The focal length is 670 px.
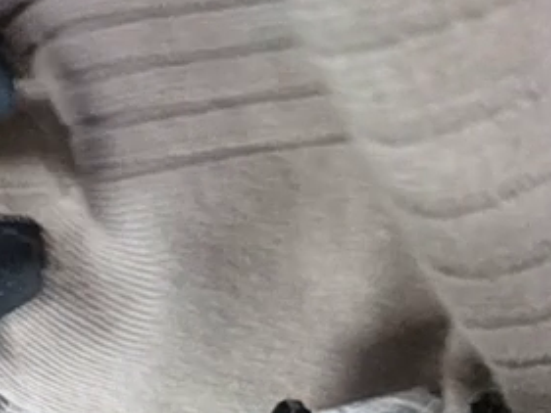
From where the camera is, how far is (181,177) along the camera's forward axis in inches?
3.74

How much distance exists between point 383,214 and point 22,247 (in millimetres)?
46

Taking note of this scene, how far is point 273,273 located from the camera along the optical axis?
3.75 inches

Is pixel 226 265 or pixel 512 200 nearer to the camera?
pixel 512 200

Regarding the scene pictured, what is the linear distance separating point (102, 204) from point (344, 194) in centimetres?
3.7

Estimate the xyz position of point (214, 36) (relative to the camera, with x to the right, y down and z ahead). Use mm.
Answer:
(-8, -23, 88)

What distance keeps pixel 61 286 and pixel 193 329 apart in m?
0.022

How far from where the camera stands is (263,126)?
3.55 inches

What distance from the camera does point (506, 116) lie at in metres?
0.064

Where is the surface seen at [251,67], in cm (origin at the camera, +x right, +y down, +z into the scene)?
(-0.3, -1.8, 8.8)

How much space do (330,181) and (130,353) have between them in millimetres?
43

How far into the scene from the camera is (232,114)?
9.1 centimetres

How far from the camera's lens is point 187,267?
3.86 inches

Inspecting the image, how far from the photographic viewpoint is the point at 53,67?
9.6cm

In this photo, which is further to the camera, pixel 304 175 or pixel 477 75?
pixel 304 175

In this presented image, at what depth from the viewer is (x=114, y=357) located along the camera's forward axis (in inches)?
4.10

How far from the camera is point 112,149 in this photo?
3.83 inches

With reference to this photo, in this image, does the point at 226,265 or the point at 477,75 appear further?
the point at 226,265

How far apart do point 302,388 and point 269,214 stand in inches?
1.10

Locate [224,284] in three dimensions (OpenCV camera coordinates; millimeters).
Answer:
(-7, 11, 98)
